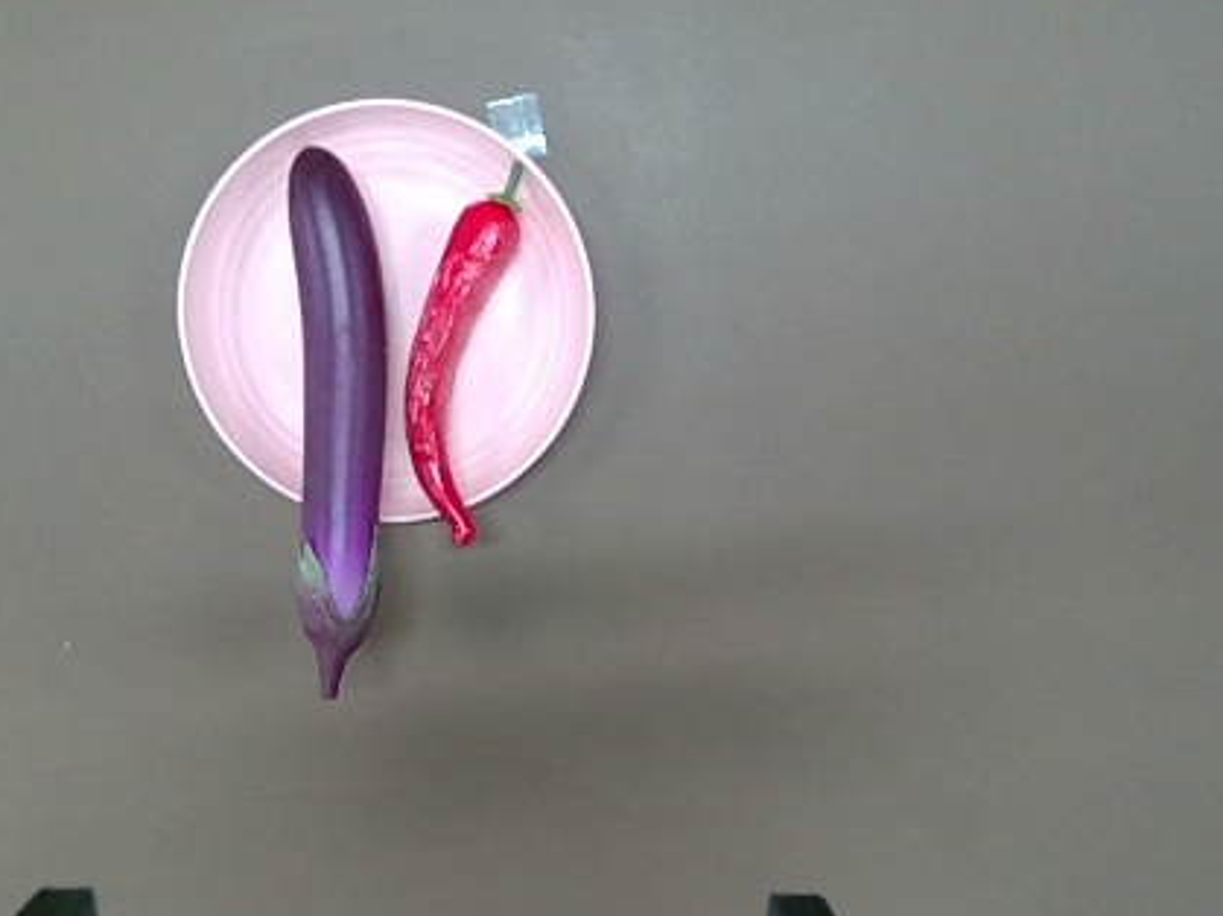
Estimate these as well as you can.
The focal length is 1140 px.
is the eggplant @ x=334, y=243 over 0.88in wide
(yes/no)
yes
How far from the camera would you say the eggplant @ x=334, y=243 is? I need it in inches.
19.9in
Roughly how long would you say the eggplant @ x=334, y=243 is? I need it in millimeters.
229mm
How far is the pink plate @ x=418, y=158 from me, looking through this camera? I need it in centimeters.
53.6cm
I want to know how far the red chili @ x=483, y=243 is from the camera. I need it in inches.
20.4in
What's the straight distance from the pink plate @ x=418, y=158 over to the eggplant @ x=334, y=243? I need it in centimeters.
6.6cm
